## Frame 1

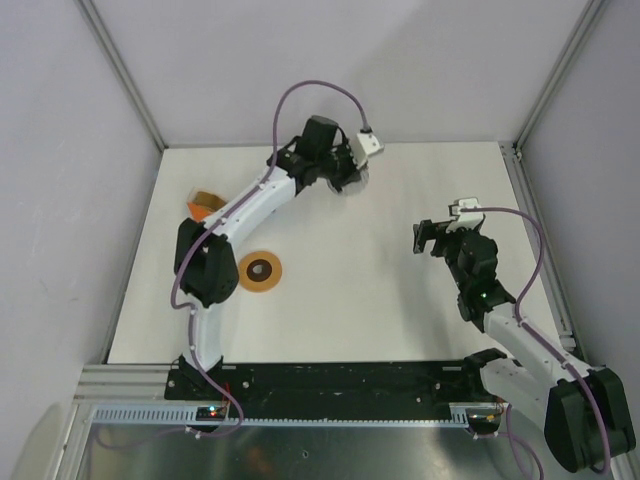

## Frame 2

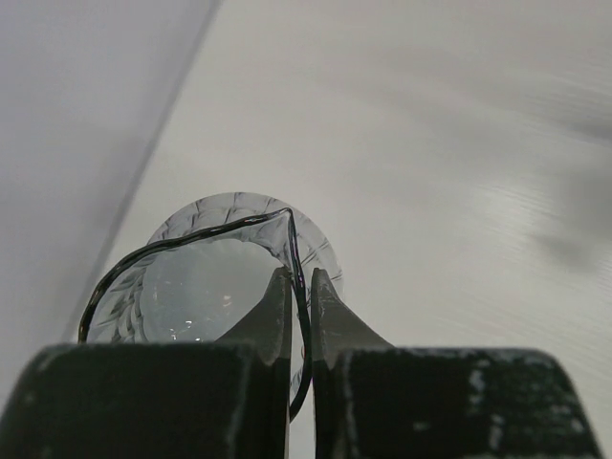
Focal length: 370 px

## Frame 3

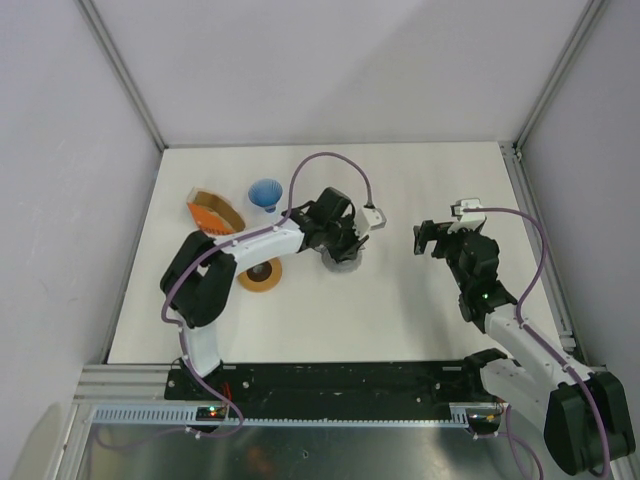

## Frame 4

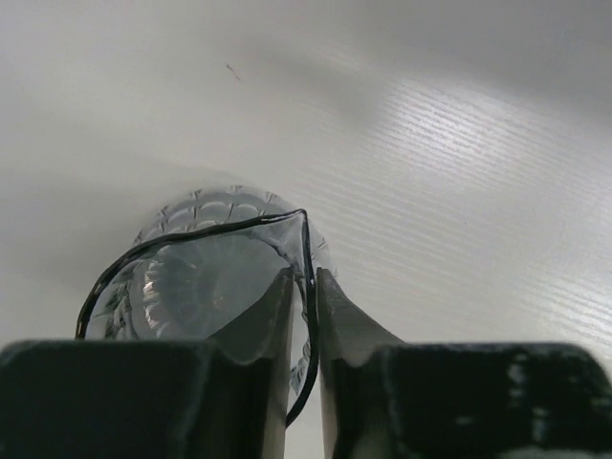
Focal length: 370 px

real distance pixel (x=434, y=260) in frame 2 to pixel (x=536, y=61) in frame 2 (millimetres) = 198
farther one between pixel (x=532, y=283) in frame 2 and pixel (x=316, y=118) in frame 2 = pixel (x=316, y=118) in frame 2
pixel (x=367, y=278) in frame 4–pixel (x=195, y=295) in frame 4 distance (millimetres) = 97
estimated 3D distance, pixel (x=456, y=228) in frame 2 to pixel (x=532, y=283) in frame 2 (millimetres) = 75
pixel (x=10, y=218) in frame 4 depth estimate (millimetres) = 198
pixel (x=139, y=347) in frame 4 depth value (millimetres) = 35
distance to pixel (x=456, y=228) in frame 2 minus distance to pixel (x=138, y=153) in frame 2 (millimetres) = -76
